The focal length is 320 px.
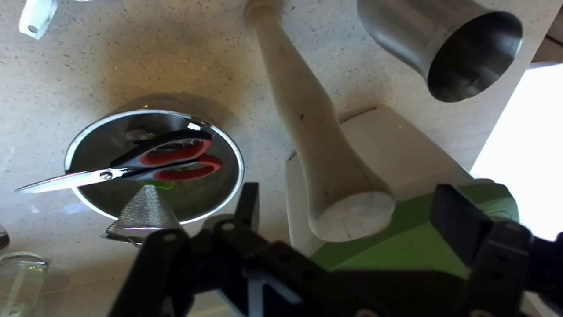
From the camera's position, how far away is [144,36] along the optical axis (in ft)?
1.124

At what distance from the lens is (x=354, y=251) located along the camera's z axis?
1.100 feet

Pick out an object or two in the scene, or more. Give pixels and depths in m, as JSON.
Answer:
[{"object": "mortar", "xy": [308, 119], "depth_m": 0.198}, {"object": "cup", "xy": [411, 33], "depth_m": 0.282}, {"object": "metal bowl", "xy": [202, 205], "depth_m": 0.454}]

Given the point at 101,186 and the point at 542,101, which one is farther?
the point at 542,101

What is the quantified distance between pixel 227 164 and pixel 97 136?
0.480 ft

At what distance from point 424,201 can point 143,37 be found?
0.339 metres

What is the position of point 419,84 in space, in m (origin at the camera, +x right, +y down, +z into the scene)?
(0.200, -0.111, 0.475)

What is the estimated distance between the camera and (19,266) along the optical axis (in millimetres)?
527

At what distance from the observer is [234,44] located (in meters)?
0.370

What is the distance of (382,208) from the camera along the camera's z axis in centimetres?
16.2

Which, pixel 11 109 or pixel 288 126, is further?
pixel 11 109

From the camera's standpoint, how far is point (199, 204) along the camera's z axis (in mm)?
457

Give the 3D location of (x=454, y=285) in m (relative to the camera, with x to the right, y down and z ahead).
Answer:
(0.047, 0.035, 0.089)

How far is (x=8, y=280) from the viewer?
1.687ft

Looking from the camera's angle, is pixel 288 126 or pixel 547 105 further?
pixel 547 105

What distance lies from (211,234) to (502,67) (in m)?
0.286

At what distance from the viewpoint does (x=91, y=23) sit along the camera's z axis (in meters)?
0.322

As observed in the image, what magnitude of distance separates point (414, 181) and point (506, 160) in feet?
3.247
